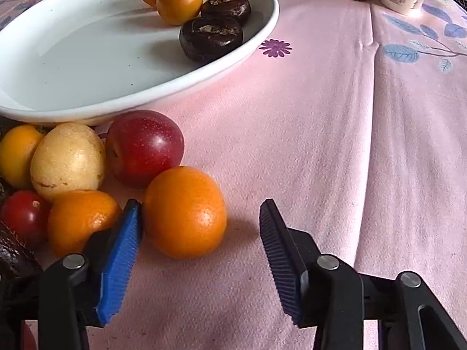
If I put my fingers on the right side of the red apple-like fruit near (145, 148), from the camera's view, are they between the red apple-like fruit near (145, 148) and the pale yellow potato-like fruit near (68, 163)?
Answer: No
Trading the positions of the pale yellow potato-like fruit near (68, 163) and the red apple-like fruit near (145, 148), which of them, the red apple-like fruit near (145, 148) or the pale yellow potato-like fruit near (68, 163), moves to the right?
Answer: The pale yellow potato-like fruit
